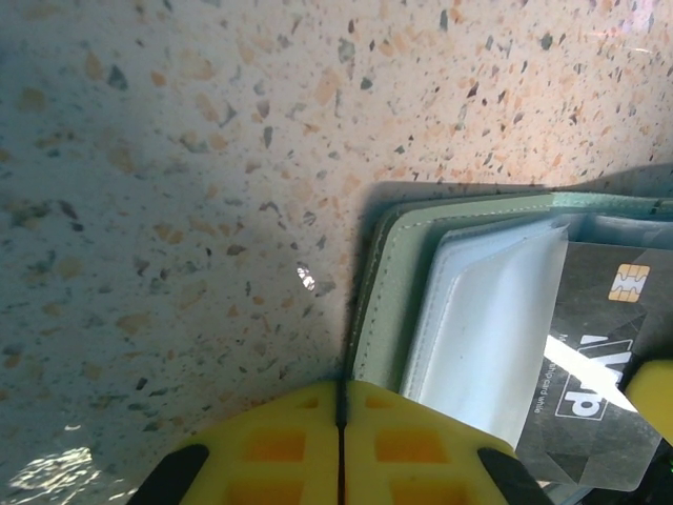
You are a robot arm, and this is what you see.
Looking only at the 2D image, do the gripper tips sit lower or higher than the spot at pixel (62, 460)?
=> higher
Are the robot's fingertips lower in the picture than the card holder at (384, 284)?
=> yes
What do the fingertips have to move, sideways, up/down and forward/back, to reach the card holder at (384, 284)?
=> right 0.8 cm, up 2.9 cm and forward 0.5 cm
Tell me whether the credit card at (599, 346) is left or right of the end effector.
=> right
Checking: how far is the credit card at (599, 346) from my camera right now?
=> 11.9 cm
